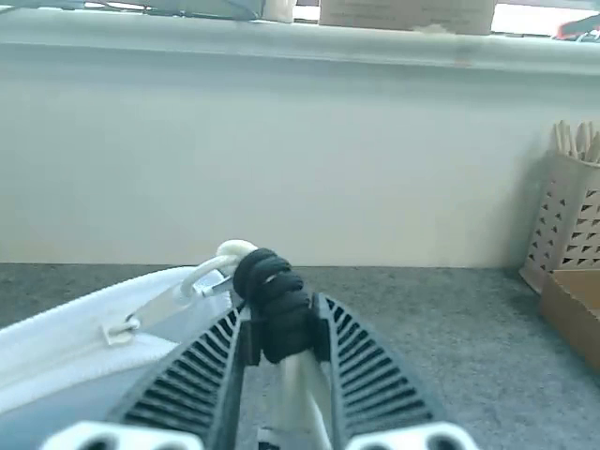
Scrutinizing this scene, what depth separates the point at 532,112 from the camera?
0.50m

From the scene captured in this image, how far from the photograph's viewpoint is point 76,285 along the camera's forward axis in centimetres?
49.0

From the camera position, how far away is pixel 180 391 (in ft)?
0.28

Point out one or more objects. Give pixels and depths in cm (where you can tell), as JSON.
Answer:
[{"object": "window strip", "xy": [535, 18]}, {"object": "wall", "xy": [280, 150], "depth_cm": 48.9}]

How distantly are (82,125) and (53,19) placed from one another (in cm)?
10.4

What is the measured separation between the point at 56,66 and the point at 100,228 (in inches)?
7.06

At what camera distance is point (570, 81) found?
49.4 centimetres

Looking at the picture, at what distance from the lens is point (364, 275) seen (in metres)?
0.55

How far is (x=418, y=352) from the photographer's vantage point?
1.348 feet

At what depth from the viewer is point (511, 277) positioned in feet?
1.85

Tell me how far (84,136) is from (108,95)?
53 millimetres

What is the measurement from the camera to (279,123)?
0.48 metres

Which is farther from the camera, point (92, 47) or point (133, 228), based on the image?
point (133, 228)

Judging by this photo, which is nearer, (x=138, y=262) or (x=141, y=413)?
(x=141, y=413)

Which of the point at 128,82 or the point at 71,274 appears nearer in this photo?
the point at 128,82

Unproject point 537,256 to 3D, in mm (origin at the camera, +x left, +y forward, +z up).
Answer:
(-288, 540, -39)

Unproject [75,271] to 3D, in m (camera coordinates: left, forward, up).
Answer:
(0.289, 0.520, -0.056)

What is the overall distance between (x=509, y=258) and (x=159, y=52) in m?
0.50
